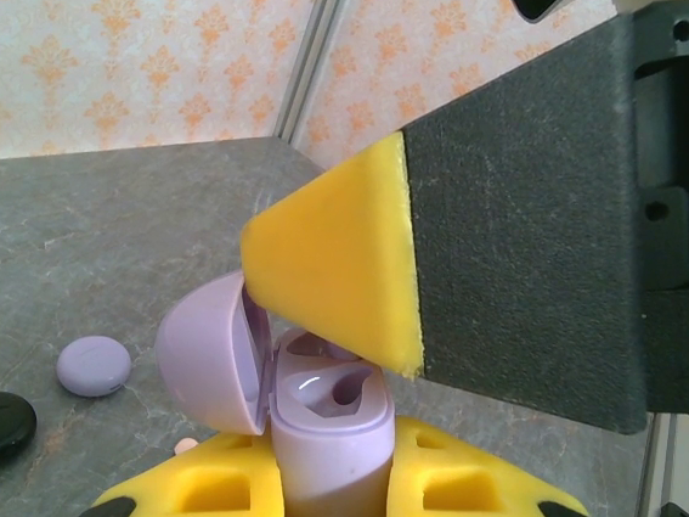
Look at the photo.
<question>If you stretched a string from pixel (568, 310) straight to the sockets located at (337, 388), how long would it be? (Unit: cm) A rough figure will do.</question>
<answer>4 cm</answer>
<question>camera to the sockets located at (337, 388) distance pls
(Unit: cm) A rough figure will do.</question>
<answer>8 cm</answer>
<question>Is the distance from the camera to pixel (495, 159) smaller than the distance from the camera to pixel (44, 506)? Yes or no?</question>
<answer>yes</answer>
<question>If I drew a straight line from the lid located at (207, 355) to pixel (458, 43), how long would it be? (Unit: cm) A rough figure will do.</question>
<answer>72 cm</answer>
<question>How far off is the lid located at (207, 355) from whoever took this picture? (Unit: cm) A rough figure will do.</question>
<answer>7 cm</answer>
